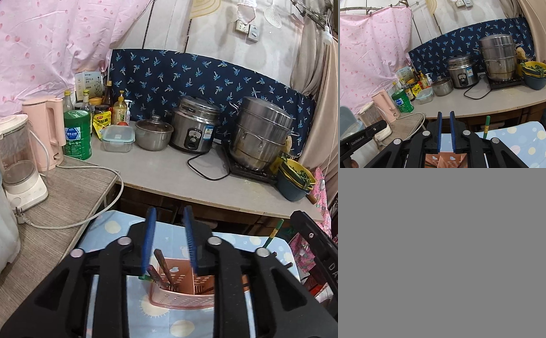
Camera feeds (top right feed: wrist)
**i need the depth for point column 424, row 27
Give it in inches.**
Around 40.5 inches

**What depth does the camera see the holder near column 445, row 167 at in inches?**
Around 8.1 inches

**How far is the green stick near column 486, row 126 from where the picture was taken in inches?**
Around 6.6 inches

